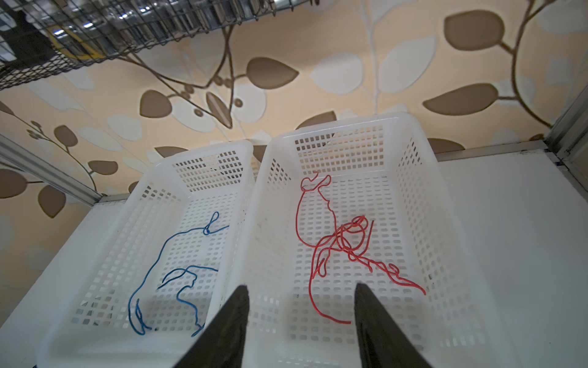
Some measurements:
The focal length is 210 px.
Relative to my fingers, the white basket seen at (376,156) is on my right.
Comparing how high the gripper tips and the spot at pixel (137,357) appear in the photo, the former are higher.
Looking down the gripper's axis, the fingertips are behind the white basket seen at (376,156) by 30.7 cm.
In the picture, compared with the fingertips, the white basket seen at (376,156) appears higher.
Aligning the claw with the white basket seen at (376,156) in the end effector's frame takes 14.9 cm right and 5.5 cm down.
